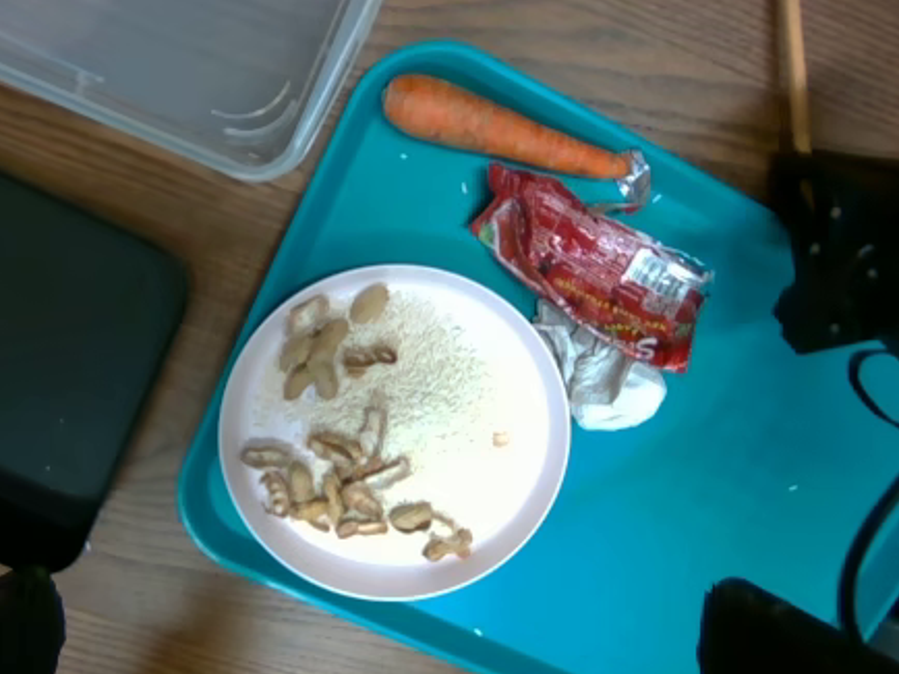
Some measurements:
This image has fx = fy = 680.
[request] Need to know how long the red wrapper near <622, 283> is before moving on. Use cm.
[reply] about 11.9 centimeters
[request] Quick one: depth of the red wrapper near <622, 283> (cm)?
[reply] about 35.2 centimeters
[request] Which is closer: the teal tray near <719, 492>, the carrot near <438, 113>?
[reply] the carrot
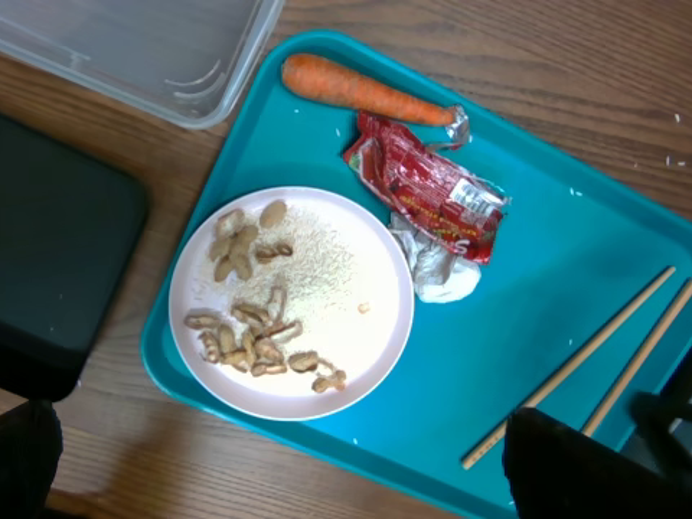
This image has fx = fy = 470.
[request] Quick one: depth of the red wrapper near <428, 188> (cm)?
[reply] about 34.6 centimeters
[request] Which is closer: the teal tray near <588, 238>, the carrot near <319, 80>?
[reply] the carrot
